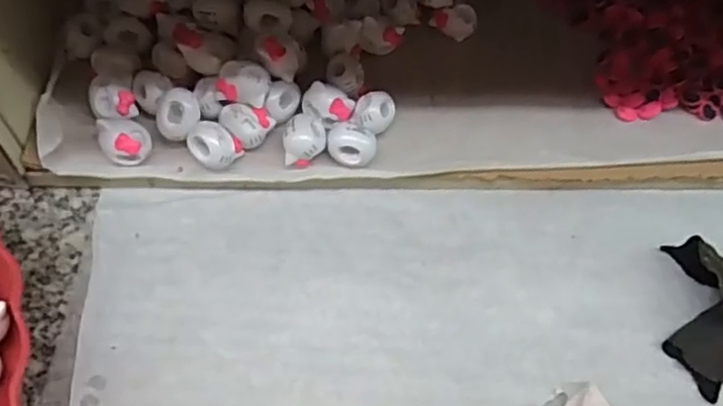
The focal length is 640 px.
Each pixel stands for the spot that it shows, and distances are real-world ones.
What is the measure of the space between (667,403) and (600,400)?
38 mm

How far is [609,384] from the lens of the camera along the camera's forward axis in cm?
30.6

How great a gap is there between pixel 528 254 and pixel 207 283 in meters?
0.166

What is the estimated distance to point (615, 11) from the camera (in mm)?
393

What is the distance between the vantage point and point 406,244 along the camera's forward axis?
33.1 cm

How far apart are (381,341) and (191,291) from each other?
9.5 cm

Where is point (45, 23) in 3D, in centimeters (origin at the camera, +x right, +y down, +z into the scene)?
(-16.5, -9.3, 33.1)

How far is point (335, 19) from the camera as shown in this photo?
0.367 m

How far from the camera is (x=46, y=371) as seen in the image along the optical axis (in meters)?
0.290

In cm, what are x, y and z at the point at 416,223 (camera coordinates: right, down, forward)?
(2.9, 1.1, 33.6)

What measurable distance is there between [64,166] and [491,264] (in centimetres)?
22.3

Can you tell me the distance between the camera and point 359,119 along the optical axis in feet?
1.089

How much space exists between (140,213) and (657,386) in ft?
0.887

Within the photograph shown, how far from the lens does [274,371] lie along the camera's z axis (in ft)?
0.962

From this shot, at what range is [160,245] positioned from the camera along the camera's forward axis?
0.318 meters

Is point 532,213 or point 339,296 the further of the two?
point 532,213

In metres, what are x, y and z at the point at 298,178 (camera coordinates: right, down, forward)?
(-0.033, -0.013, 0.330)

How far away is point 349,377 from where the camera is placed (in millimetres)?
295

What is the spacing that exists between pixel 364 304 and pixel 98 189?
0.155 metres

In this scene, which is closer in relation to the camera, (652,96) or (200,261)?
(200,261)
